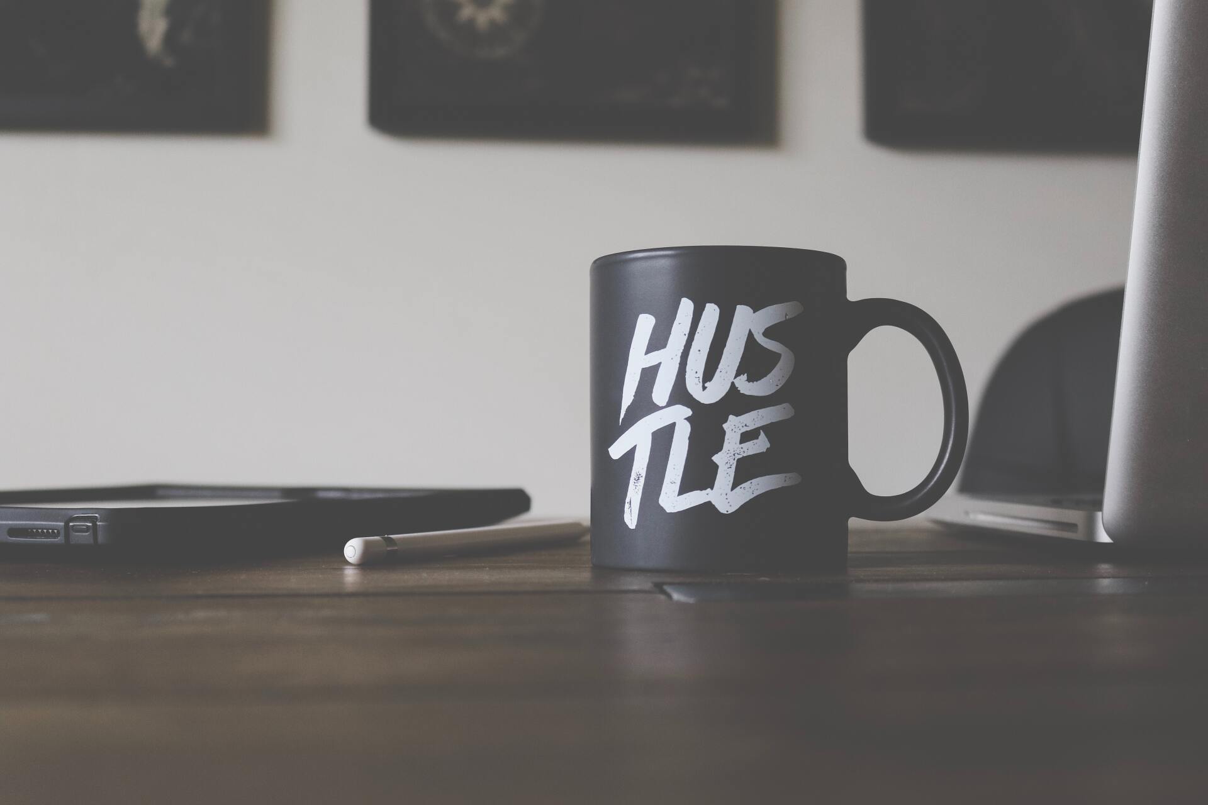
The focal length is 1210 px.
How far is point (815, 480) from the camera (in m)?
0.371
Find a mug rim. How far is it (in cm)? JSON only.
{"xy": [689, 250], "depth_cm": 36.8}
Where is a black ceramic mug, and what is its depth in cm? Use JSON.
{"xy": [740, 409], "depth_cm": 36.5}
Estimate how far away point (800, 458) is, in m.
0.369
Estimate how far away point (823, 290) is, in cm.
37.6
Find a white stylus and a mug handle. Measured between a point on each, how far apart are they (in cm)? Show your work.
White stylus: pixel (463, 541), depth ≈ 42.1 cm
Mug handle: pixel (952, 408), depth ≈ 37.6 cm
Gap across the image ≈ 16.5 cm
Depth gap = 42.1 - 37.6 = 4.5 cm
Distance = sqrt(gap across the image^2 + depth gap^2) = sqrt(16.5^2 + 4.5^2) = 17.1 cm
